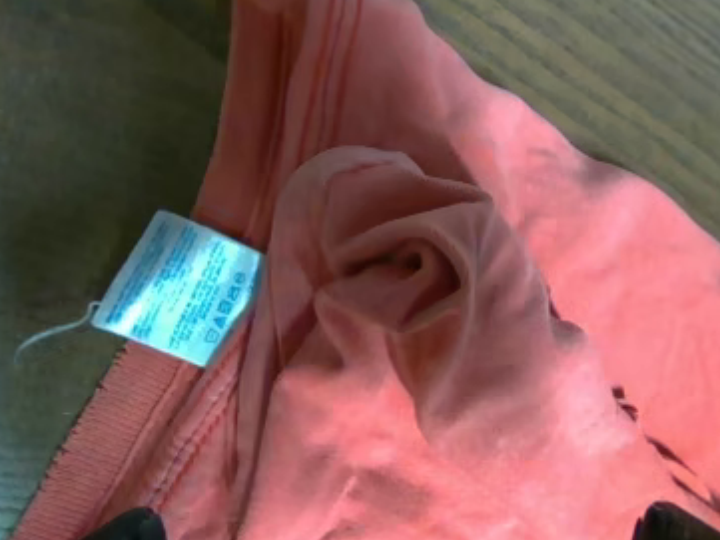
Quick one: is the white label under 3 inches wide? (yes/no) Answer: Yes.
